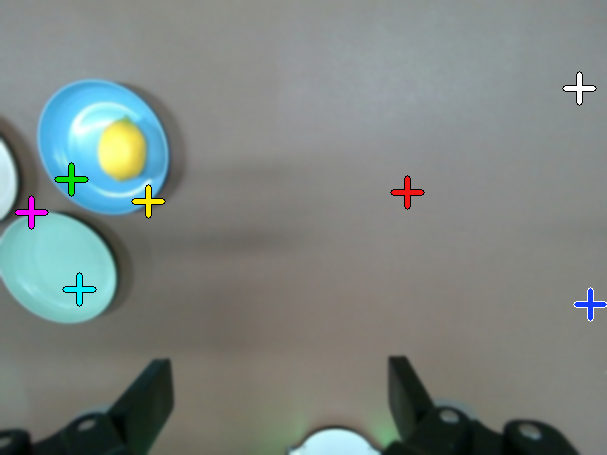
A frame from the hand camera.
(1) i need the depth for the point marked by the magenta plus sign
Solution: 0.608 meters.
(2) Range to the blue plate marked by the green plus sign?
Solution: 0.571 meters.
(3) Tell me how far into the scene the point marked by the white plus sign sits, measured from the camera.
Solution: 0.509 meters.
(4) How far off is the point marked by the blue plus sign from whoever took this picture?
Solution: 0.598 meters.
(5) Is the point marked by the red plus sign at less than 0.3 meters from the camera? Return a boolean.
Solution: False
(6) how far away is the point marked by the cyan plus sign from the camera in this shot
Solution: 0.631 meters.
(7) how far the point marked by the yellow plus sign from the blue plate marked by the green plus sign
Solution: 0.131 meters.
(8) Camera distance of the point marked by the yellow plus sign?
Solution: 0.563 meters.
